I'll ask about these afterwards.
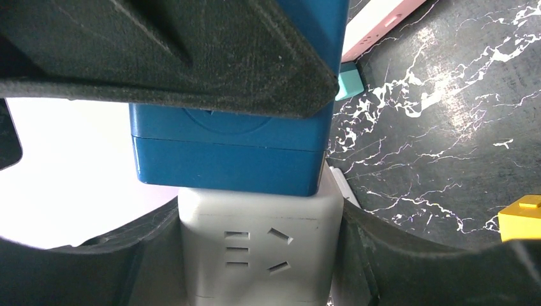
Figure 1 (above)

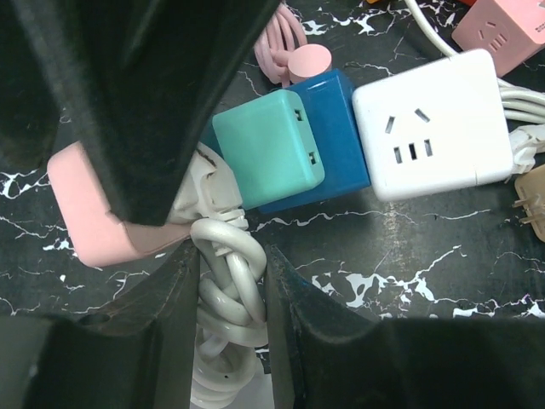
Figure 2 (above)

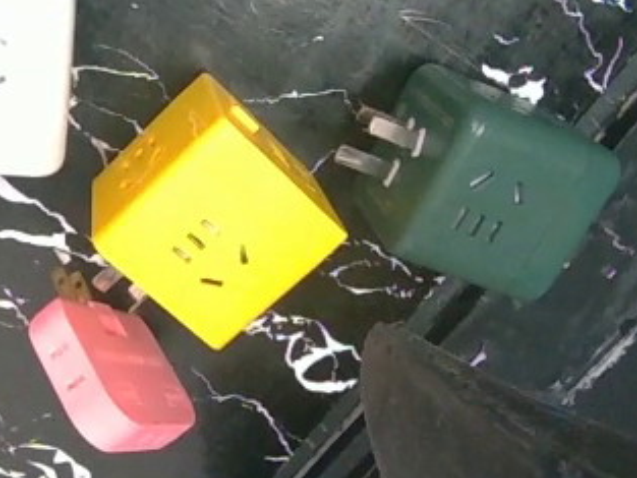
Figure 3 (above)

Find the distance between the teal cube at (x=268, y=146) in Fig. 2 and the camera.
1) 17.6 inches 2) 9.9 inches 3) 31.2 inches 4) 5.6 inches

4

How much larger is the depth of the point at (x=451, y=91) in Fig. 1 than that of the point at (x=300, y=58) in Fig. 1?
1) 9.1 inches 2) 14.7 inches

1

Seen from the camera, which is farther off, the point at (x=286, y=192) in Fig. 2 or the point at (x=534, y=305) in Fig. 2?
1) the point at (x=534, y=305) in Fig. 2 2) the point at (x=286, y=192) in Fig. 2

1

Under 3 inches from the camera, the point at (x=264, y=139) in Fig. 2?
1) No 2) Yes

1

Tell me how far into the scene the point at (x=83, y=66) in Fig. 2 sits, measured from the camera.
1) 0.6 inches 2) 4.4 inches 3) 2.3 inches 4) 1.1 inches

3

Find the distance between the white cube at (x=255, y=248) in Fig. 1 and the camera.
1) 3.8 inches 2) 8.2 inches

1

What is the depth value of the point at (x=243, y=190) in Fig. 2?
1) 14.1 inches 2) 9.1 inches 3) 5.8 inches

3

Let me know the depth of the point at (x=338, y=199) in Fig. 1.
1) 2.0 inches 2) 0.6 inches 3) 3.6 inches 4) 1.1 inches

3

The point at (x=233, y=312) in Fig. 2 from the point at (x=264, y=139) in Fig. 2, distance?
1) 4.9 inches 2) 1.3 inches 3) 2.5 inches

3

